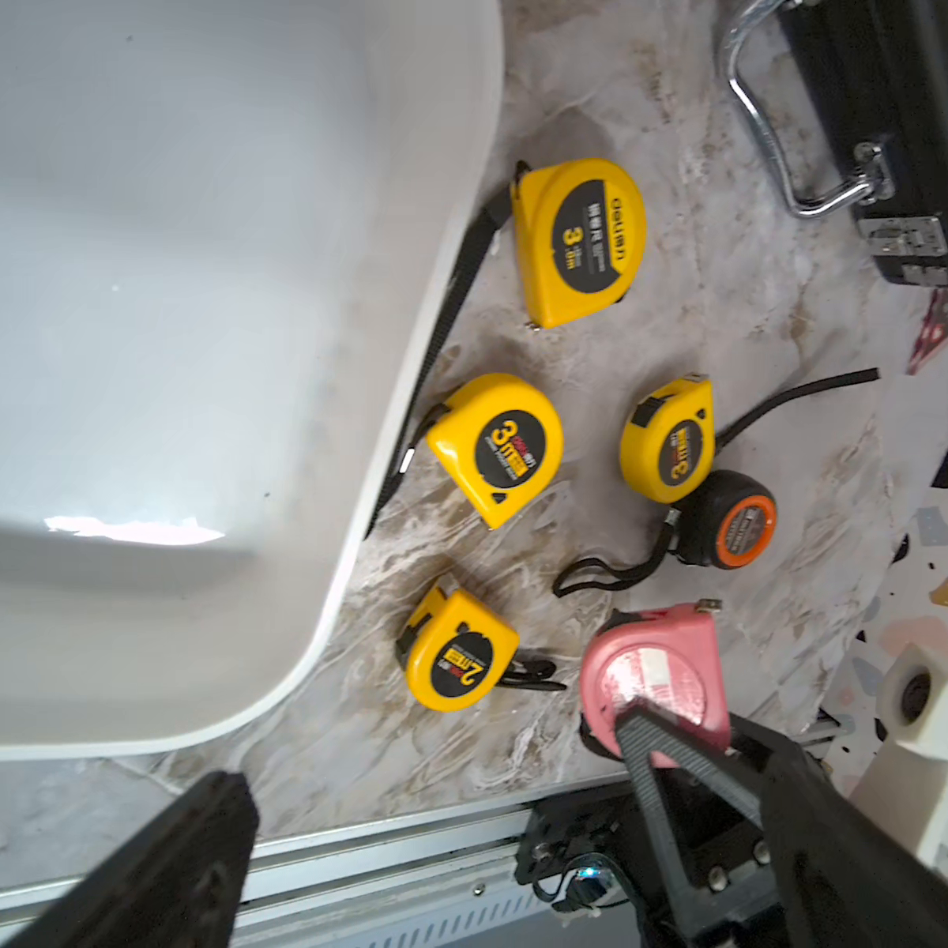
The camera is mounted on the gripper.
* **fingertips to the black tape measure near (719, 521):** 249 mm
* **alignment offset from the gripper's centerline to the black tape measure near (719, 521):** right 123 mm; down 66 mm
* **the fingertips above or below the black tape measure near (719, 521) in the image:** below
